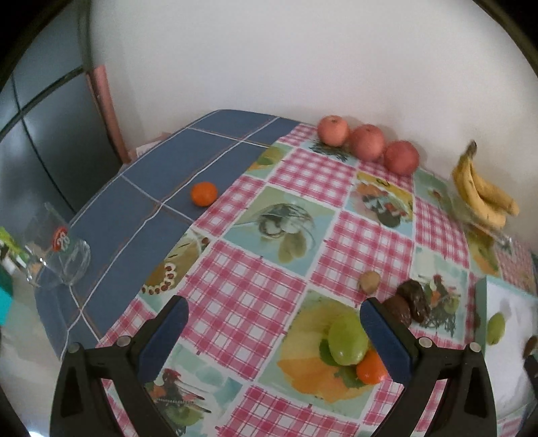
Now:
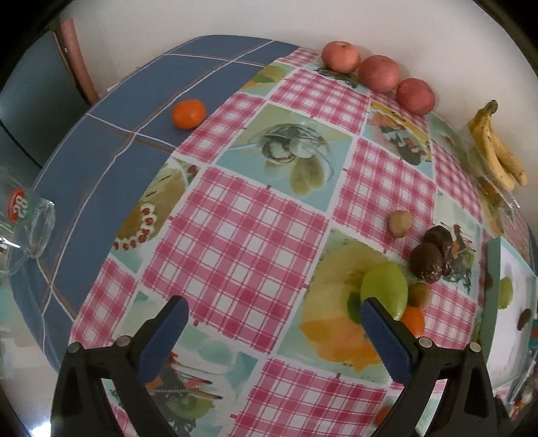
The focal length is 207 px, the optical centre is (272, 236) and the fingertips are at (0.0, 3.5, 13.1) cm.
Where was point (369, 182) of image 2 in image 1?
[345, 249]
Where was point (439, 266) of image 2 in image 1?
[407, 314]
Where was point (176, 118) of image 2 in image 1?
[194, 197]
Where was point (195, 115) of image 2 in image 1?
[209, 195]
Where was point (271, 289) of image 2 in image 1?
[257, 333]
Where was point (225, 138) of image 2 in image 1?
[231, 217]
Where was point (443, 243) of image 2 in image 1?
[410, 294]
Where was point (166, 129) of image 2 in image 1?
[186, 204]
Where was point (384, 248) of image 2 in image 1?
[355, 304]
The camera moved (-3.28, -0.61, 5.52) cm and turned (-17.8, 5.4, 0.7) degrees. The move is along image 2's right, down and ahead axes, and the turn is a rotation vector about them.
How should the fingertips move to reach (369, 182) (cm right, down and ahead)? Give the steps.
Match in image 1: (345, 249)
Lens distortion: too large to triangulate
Depth ≈ 19.6 cm
Right of the camera ≈ 10.2 cm
Down from the camera ≈ -5.7 cm
From the fingertips = (right, down, depth) − fingertips = (10.2, -5.7, 19.6) − (0.0, 3.5, 13.1) = (10.2, -9.2, 6.5) cm
Between the fingers? no
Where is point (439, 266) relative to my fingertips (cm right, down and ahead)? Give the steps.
Match in image 1: (407, 314)
Lens distortion: too large to triangulate
Depth ≈ 14.2 cm
Right of the camera ≈ 15.2 cm
Down from the camera ≈ 2.7 cm
From the fingertips = (right, down, depth) − fingertips = (15.2, 2.7, 14.2) − (0.0, 3.5, 13.1) = (15.2, -0.8, 1.1) cm
Between the fingers? no
